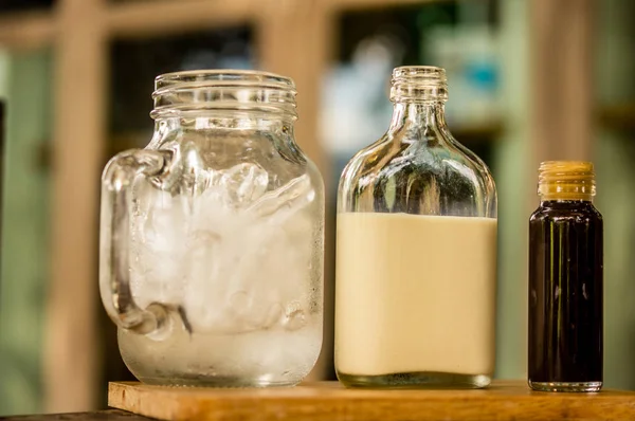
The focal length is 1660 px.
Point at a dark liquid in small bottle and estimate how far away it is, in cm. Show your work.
Position in the image: (566, 292)
Edge pixels: (564, 381), (566, 201)
Span in pixels = √((566 - 564)² + (381 - 201)²) = 180 px
Physical span ≈ 8.0 cm
Distance from the camera = focal length · physical span / span in pixels = 1660 · 8.0 / 180 = 73.8 cm
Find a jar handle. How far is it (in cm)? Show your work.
Position in the image: (121, 238)
Edge pixels: (125, 327), (127, 151)
Span in pixels = √((127 - 125)² + (327 - 151)²) = 176 px
Physical span ≈ 7.3 cm
Distance from the camera = focal length · physical span / span in pixels = 1660 · 7.3 / 176 = 68.9 cm
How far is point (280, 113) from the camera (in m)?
0.735
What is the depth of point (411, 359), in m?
0.714
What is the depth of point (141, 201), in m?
0.706
